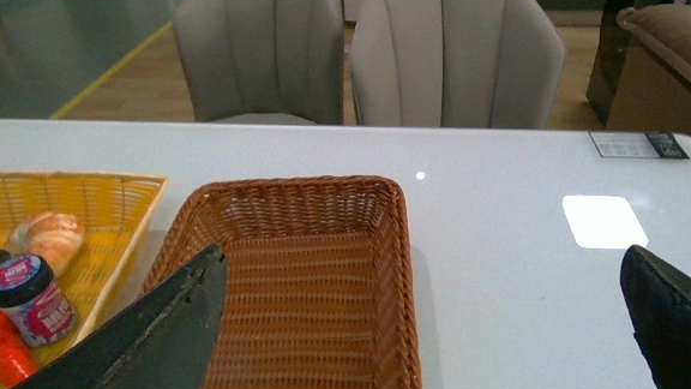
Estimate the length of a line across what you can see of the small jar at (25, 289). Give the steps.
Actual span ≈ 8.9 cm
Opposite edges: (8, 260), (56, 340)
Span in pixels = √((56 - 8)² + (340 - 260)²) = 93 px
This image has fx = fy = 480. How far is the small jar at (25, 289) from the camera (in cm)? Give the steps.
Depth = focal length · actual span / span in pixels = 480 · 8.9 / 93 = 45.9 cm
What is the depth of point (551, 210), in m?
0.637
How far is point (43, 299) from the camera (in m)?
0.436
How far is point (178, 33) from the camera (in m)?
1.220
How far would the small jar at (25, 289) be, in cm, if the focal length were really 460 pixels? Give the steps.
Depth = focal length · actual span / span in pixels = 460 · 8.9 / 93 = 44.0 cm
